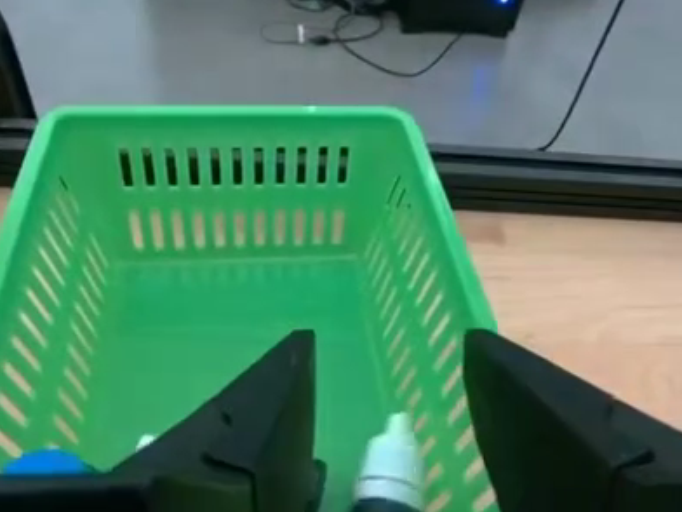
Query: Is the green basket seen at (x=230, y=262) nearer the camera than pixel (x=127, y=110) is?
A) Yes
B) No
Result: B) No
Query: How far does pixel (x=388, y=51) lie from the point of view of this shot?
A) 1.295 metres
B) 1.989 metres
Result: B) 1.989 metres
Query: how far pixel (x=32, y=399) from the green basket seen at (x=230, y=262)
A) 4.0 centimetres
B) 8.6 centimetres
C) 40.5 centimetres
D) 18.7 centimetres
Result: B) 8.6 centimetres
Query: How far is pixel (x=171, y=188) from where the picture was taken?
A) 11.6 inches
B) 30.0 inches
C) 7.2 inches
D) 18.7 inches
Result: C) 7.2 inches
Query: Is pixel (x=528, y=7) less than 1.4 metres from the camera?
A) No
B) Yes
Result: A) No
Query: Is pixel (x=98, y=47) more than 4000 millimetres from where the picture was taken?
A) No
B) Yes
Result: A) No
